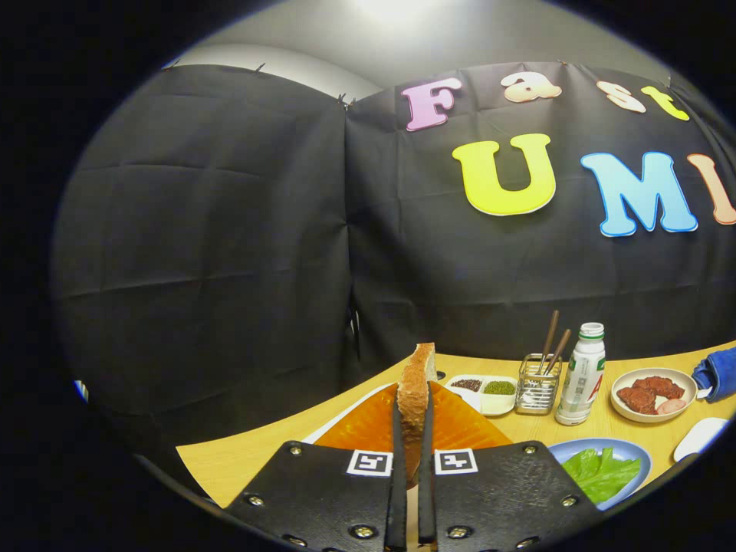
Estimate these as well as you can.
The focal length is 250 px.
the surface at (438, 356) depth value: 71.3 cm.
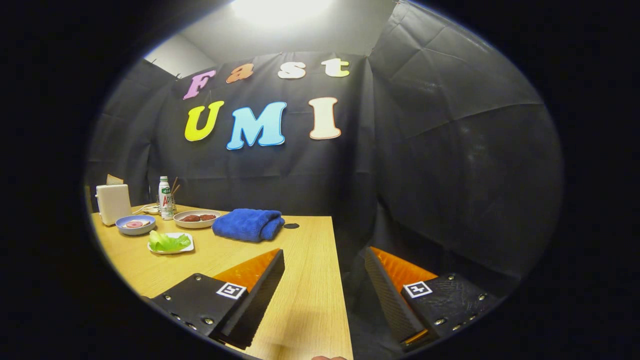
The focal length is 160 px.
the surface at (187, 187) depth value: 80.1 cm.
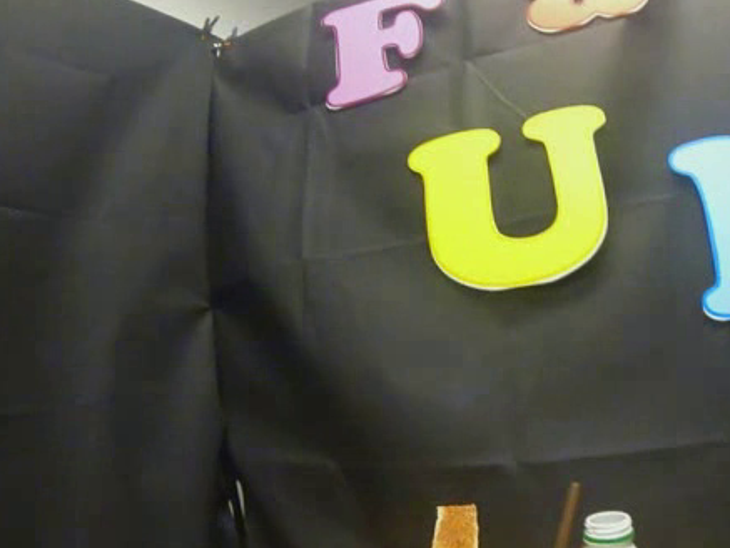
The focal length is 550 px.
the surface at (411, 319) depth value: 86.2 cm.
